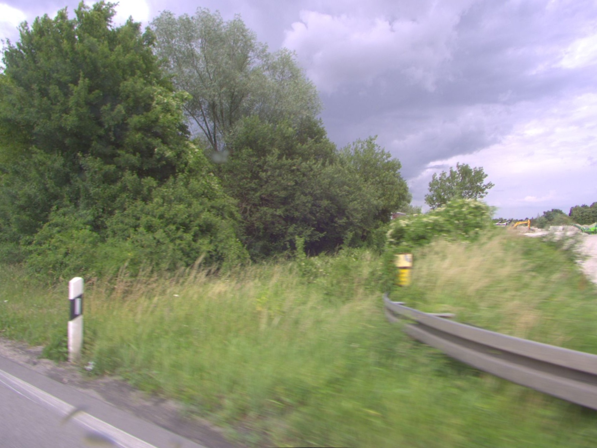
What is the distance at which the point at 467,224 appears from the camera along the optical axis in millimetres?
8951

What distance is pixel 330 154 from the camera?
22.3 metres

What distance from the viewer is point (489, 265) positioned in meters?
5.71

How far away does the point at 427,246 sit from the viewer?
25.6 feet

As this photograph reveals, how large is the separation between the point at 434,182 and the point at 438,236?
3783 cm

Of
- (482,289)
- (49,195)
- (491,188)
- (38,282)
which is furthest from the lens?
(491,188)

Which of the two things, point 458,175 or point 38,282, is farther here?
point 458,175

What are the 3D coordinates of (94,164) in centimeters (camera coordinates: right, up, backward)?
(-627, 177, -1147)

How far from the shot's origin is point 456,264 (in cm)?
558

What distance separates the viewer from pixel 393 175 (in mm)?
30843

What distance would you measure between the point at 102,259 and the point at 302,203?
1047 centimetres

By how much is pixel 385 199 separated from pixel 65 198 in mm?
23389

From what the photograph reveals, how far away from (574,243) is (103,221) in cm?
1393

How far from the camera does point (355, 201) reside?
21862 millimetres

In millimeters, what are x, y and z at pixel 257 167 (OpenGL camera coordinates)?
(-2196, 2948, -19882)

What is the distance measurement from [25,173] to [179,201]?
6387 mm

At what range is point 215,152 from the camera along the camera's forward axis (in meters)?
22.6

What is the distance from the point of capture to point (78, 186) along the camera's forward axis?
40.5 feet

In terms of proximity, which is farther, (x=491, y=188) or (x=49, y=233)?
(x=491, y=188)

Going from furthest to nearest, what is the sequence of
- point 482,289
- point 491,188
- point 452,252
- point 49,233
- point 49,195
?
point 491,188 → point 49,195 → point 49,233 → point 452,252 → point 482,289

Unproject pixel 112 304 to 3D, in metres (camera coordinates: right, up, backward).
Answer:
(-3.79, -1.58, -7.55)

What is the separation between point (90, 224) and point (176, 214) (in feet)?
8.18

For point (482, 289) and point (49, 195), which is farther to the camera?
point (49, 195)
